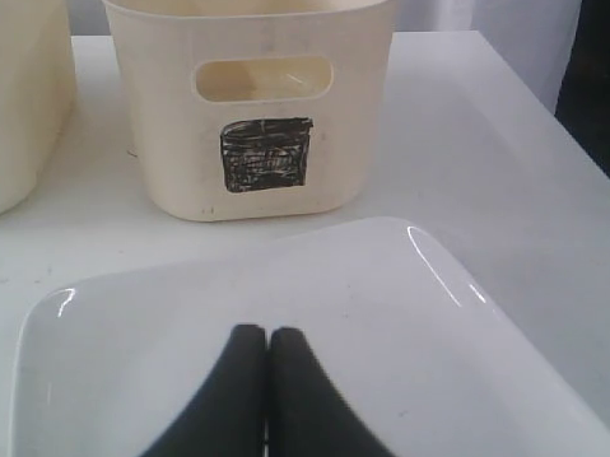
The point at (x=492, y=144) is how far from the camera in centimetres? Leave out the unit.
51.6
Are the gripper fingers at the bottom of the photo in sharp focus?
No, the gripper fingers look dark and blurry.
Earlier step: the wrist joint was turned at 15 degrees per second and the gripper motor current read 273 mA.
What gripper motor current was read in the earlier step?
273 mA
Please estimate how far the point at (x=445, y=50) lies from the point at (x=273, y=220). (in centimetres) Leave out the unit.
34.1
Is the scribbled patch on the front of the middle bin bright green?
No, the scribbled patch is black.
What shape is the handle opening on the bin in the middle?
It is a wide rectangle with rounded corners.
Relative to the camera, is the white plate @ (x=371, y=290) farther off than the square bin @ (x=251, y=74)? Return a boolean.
false
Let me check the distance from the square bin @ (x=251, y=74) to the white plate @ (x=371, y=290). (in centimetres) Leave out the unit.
27.3
